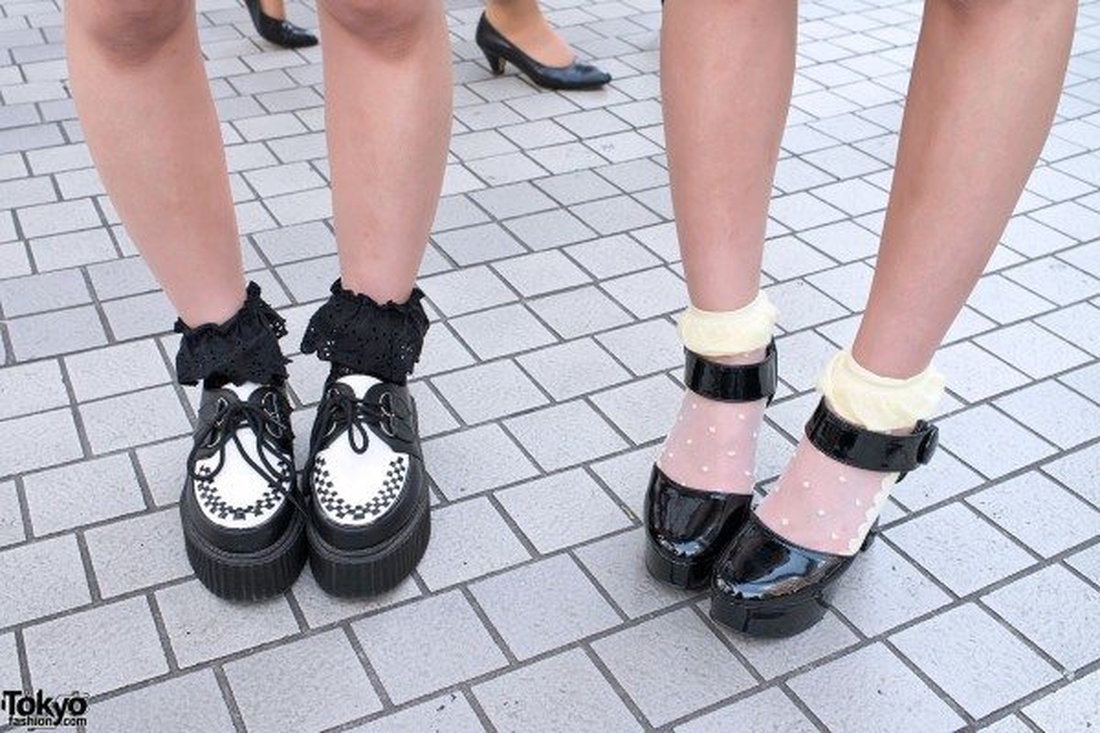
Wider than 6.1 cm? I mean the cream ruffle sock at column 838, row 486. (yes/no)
yes
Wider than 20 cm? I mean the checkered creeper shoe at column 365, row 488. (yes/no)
no
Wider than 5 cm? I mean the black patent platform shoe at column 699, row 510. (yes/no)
yes
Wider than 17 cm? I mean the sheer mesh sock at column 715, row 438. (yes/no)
no
